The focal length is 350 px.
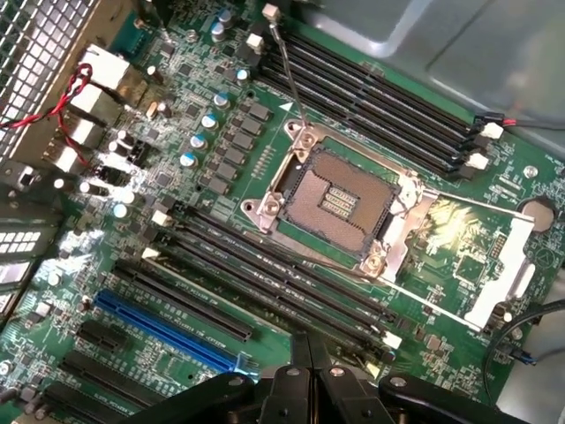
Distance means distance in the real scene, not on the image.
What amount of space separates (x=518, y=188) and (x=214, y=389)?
8.63 inches

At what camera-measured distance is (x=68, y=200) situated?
0.690ft

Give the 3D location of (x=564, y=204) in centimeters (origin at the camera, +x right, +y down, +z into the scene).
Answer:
(17.9, -0.7, 21.7)

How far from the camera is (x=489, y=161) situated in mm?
218

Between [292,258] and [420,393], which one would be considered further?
[292,258]

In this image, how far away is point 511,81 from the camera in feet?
0.59

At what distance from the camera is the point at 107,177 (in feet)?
0.65

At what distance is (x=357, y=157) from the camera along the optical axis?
21.6 cm

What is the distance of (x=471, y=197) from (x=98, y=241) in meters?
0.23

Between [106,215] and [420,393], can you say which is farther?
[106,215]

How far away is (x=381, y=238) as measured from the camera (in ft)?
0.70

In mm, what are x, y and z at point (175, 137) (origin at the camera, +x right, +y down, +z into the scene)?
(-66, -48, 214)

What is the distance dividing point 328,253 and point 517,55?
138mm

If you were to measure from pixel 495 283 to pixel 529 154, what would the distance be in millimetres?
105

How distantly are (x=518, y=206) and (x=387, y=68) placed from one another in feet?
0.39

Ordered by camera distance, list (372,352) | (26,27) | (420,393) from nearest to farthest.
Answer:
(420,393), (26,27), (372,352)

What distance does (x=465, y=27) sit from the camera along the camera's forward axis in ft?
0.54

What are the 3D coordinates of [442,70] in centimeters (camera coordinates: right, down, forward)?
(9.3, -8.5, 20.0)

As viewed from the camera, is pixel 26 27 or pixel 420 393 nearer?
pixel 420 393

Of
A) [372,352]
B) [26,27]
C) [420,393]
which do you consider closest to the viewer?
[420,393]

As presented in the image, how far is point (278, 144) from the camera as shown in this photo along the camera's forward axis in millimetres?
215

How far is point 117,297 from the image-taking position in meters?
0.20

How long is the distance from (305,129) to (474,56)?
9.6 cm
